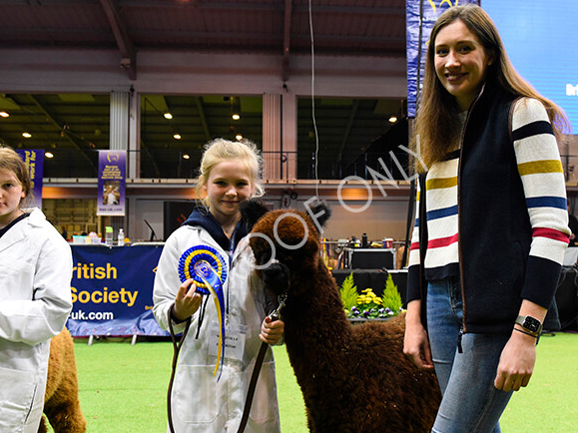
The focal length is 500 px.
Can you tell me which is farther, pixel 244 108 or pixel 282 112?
pixel 244 108

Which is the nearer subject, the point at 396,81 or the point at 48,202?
the point at 396,81

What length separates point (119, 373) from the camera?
4.90 m

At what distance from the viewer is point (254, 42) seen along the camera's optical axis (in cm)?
1681

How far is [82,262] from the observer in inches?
255

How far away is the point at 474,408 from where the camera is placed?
115cm

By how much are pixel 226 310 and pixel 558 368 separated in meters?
4.57

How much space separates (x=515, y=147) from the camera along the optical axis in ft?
3.78

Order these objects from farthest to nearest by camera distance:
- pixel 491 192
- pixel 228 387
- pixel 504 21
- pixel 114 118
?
pixel 114 118
pixel 504 21
pixel 228 387
pixel 491 192

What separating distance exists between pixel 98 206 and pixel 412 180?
14.9m

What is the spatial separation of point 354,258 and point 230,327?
574cm

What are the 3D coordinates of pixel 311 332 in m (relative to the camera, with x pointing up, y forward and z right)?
(-0.39, 1.68, 0.08)

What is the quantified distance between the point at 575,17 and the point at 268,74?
12.0 meters

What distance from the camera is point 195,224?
184 cm

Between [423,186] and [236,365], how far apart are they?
88cm

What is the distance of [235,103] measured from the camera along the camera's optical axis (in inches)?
801

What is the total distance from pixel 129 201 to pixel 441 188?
17.7 m

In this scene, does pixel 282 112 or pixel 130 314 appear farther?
pixel 282 112

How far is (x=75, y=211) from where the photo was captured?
921 inches

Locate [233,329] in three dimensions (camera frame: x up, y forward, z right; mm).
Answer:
(-395, 1747, -193)

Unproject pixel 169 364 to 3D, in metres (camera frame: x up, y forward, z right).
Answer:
(-1.55, 5.27, -1.24)

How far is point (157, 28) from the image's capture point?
16197 millimetres

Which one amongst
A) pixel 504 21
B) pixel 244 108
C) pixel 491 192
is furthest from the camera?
pixel 244 108
